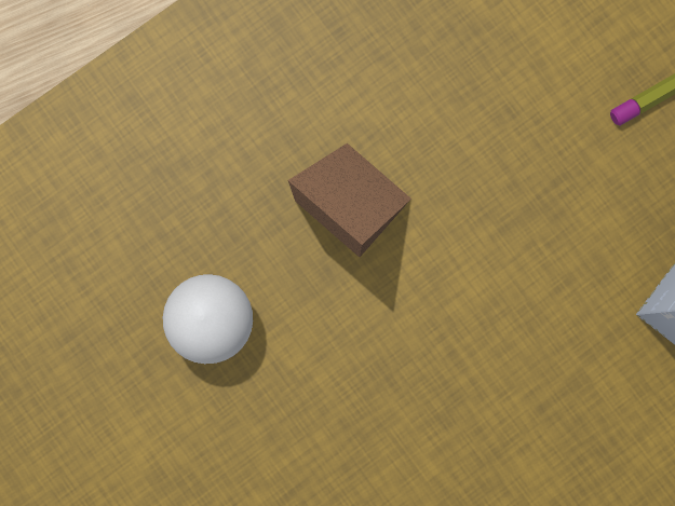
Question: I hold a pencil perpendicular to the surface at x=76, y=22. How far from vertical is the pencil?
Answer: 0 degrees

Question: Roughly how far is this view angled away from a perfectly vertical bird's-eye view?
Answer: 5 degrees

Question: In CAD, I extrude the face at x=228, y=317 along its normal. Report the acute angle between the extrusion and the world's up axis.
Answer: 34 degrees

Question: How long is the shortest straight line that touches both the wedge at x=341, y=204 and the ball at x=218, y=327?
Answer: 4.7 cm

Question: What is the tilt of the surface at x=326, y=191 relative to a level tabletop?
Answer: 58 degrees

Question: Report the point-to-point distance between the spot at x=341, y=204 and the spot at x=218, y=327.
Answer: 7.4 cm

